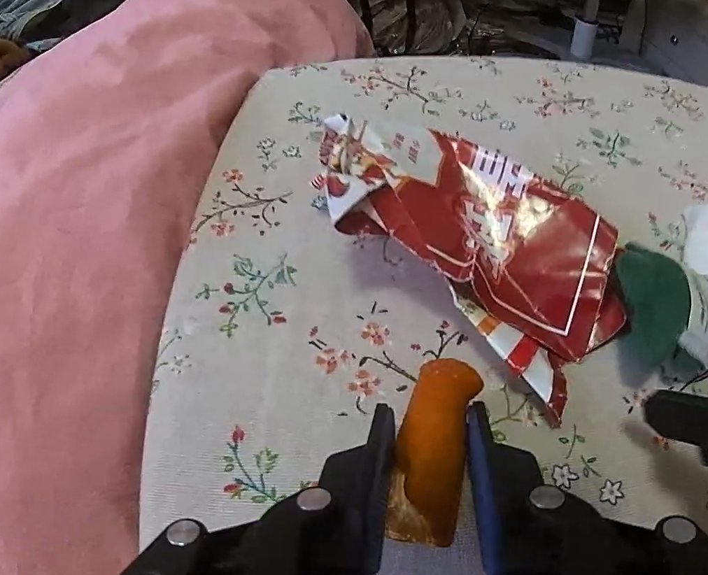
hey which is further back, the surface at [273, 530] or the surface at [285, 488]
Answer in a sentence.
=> Of the surface at [273, 530] and the surface at [285, 488], the one farther from the camera is the surface at [285, 488].
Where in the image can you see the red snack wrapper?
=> [499, 243]
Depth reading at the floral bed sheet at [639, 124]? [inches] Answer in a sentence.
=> In this image, the depth of the floral bed sheet at [639, 124] is roughly 9.2 inches.
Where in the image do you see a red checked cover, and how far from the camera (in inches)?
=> This photo doesn't show any red checked cover.
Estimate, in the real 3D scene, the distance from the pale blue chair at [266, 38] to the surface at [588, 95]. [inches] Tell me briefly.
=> There isn't a pale blue chair in this view.
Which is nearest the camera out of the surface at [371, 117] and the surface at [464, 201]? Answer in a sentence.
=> Of the surface at [464, 201] and the surface at [371, 117], the one nearer the lens is the surface at [464, 201].
